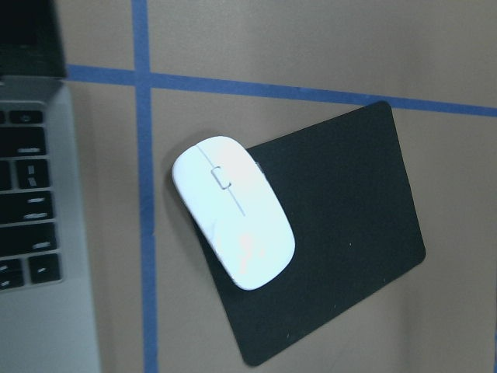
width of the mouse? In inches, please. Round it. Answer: 2 inches
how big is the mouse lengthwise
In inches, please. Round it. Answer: 4 inches
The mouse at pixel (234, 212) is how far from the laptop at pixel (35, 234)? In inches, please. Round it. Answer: 5 inches
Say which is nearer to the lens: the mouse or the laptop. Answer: the laptop
